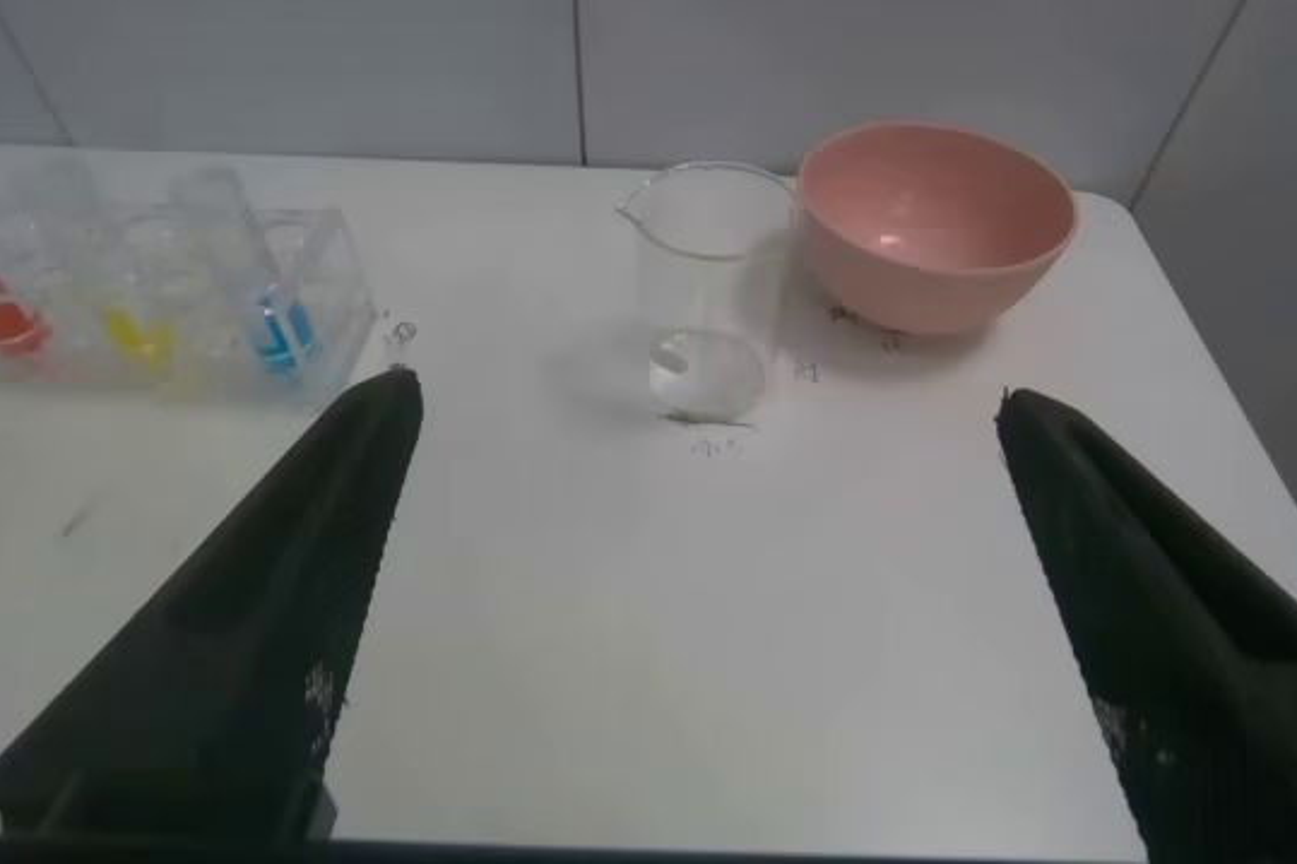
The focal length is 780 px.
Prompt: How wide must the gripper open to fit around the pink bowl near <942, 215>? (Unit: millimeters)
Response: Close to 143 millimeters.

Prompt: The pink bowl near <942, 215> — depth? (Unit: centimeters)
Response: It's 48.2 centimeters away.

